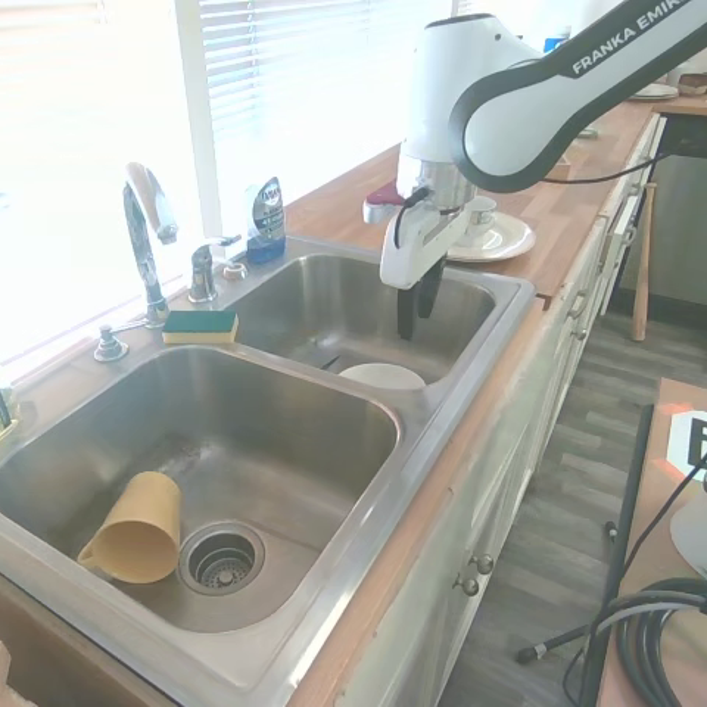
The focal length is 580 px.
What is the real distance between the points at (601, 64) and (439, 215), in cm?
22.9
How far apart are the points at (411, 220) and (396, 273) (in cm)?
5.7
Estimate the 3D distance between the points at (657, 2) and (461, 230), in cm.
34.9
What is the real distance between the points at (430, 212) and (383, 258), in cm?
7.0
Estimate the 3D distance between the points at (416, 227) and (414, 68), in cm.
15.5
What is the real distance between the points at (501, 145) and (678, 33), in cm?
13.5
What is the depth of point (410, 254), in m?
0.60
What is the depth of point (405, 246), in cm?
60.4
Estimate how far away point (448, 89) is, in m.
0.56
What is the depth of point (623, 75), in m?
0.43
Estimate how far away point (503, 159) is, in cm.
48.5
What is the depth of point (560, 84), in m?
0.45
